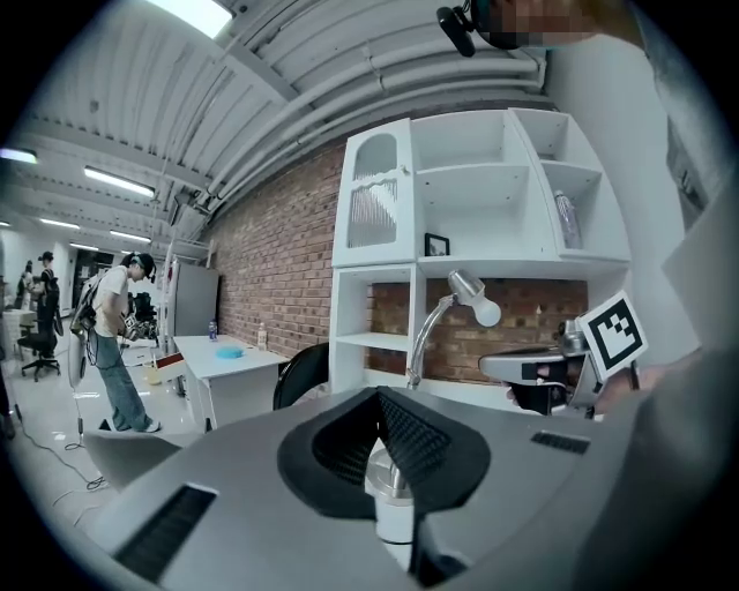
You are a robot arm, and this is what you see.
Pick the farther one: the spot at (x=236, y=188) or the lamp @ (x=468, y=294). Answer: the spot at (x=236, y=188)
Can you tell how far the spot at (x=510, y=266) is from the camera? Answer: approx. 43.2 cm
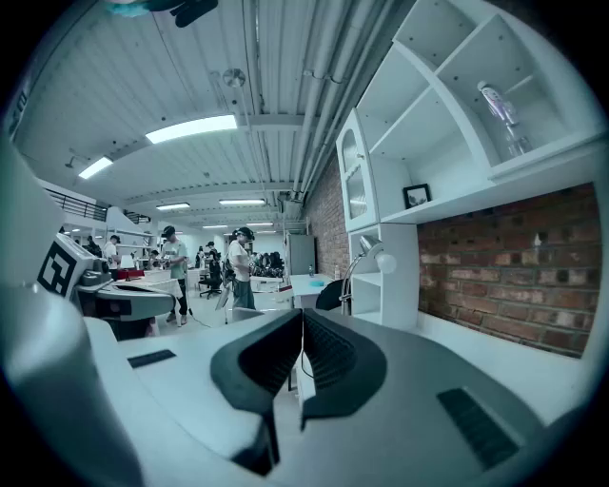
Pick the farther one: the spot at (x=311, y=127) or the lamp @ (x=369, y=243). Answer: the spot at (x=311, y=127)
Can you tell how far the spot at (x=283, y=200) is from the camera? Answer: approx. 346.9 cm
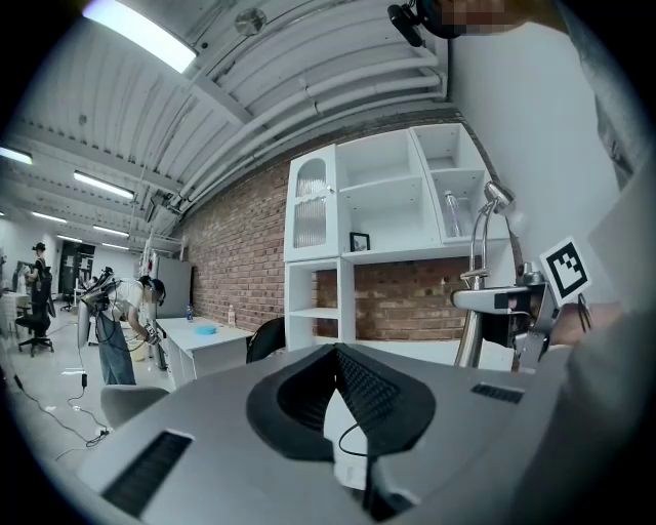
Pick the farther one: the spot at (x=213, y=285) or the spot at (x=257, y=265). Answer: the spot at (x=213, y=285)
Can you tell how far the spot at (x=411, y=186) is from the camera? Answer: approx. 61.4 cm
